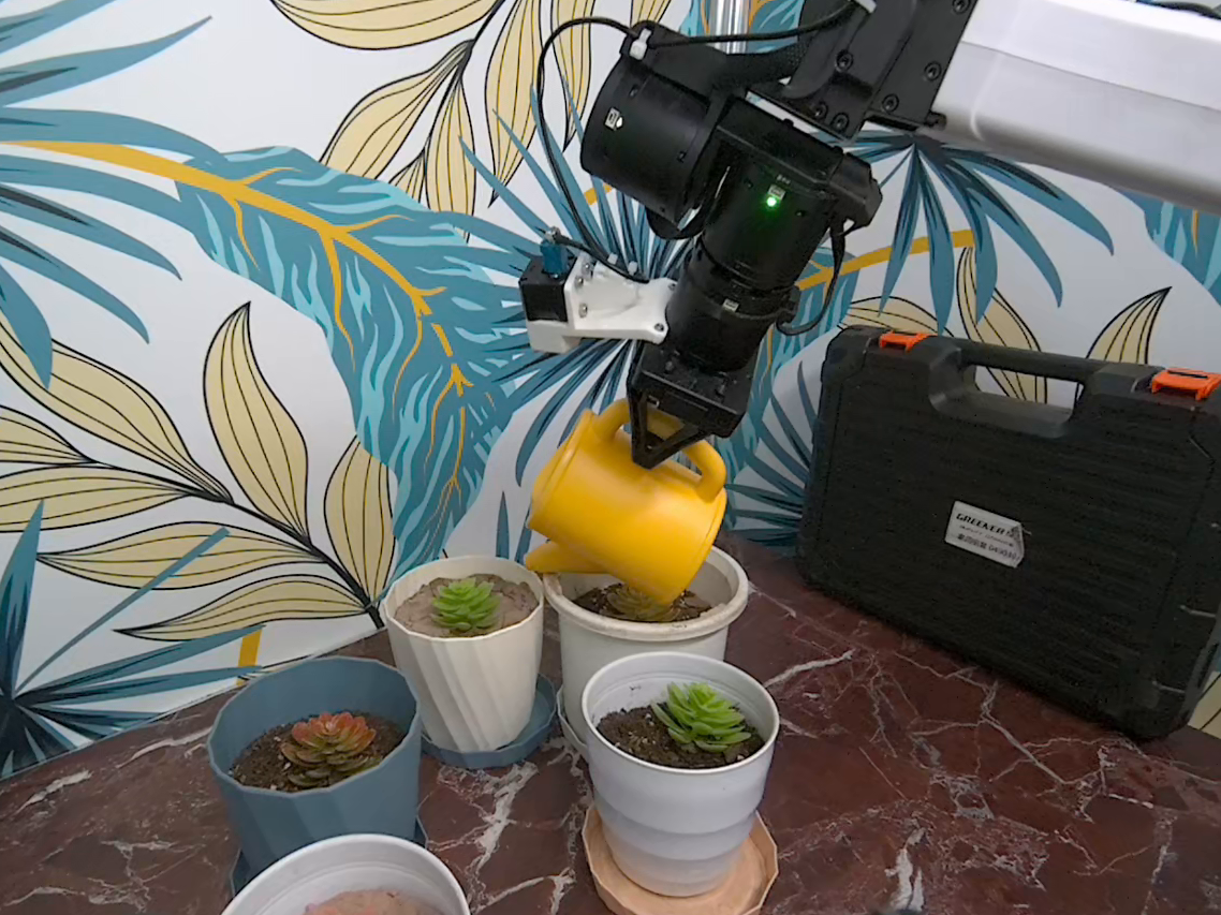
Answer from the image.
| the small pot near (678, 814) breadth | 11.2 cm |
| the yellow watering can near (628, 519) depth value | 50.1 cm |
| the small pot near (678, 814) observed depth | 44.7 cm |
